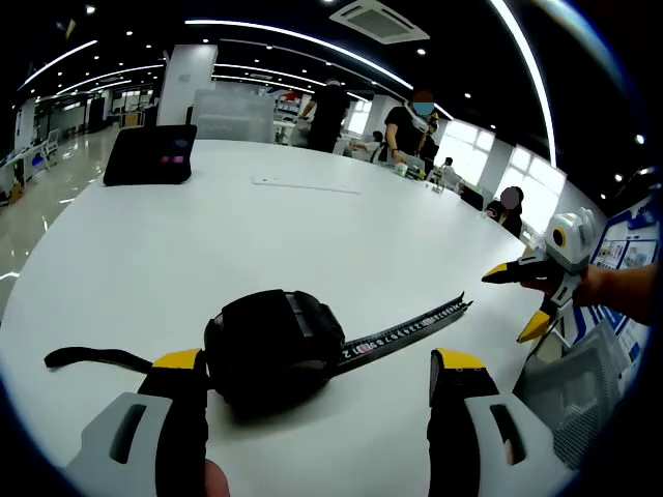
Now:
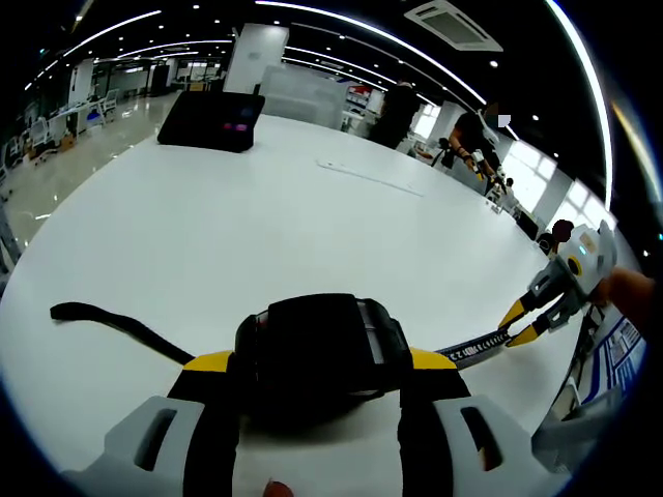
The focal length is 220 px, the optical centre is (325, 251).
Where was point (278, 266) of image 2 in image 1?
[231, 285]
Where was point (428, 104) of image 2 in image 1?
[359, 100]
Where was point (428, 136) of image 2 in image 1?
[362, 131]
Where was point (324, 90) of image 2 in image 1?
[255, 104]
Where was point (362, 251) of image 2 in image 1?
[305, 256]
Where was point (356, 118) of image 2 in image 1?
[289, 126]
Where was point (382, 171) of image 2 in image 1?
[317, 176]
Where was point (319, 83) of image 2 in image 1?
[249, 98]
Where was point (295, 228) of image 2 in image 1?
[241, 247]
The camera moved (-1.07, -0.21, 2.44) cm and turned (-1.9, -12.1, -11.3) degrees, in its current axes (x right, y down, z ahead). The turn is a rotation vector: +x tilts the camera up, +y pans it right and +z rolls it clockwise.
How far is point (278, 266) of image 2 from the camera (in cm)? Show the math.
In image 1: (231, 285)
Lens distortion: too large to triangulate
Depth ≈ 20.9 cm
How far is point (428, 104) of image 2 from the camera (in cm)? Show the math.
In image 1: (359, 100)
Lens distortion: too large to triangulate
Depth ≈ 504.5 cm
